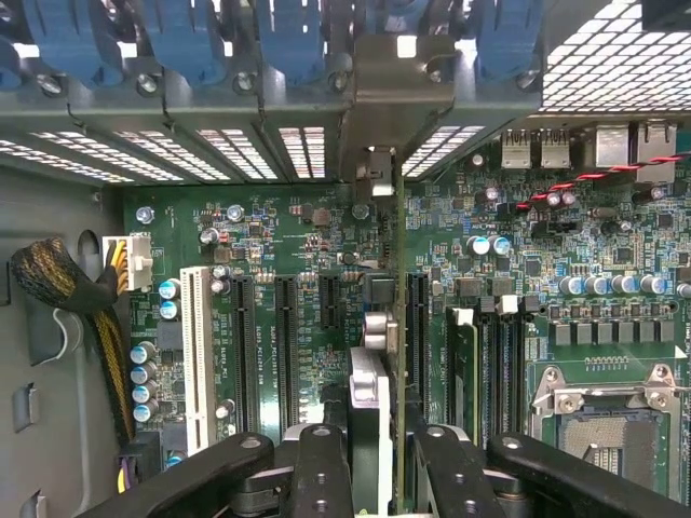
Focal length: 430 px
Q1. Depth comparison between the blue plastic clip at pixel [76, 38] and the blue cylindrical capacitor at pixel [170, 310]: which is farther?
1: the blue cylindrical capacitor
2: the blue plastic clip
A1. 1: the blue cylindrical capacitor

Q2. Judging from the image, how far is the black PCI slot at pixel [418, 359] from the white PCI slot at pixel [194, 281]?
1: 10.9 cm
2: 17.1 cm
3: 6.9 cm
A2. 1: 10.9 cm

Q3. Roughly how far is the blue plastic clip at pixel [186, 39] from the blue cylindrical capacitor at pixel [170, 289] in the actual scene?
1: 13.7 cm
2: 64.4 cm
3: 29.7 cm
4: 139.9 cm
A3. 1: 13.7 cm

